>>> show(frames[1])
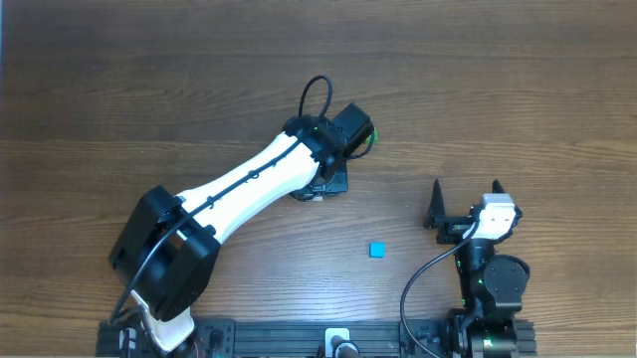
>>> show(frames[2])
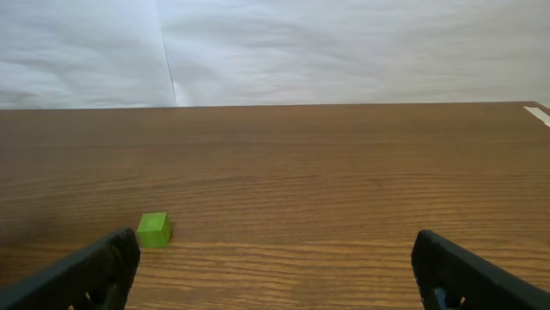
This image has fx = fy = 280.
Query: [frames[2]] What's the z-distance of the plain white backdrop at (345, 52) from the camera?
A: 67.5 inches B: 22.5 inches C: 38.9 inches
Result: B
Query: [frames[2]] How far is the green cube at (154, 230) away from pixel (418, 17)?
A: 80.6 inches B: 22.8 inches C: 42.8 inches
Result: B
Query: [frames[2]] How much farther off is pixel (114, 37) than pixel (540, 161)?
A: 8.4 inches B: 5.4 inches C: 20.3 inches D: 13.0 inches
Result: B
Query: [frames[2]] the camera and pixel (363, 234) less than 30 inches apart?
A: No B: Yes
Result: B
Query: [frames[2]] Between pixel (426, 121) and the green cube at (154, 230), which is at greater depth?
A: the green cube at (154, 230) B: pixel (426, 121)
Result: B
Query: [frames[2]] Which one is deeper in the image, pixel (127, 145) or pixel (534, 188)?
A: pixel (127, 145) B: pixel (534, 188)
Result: A
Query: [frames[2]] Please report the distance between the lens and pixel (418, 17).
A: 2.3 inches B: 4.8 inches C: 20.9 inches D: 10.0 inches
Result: C
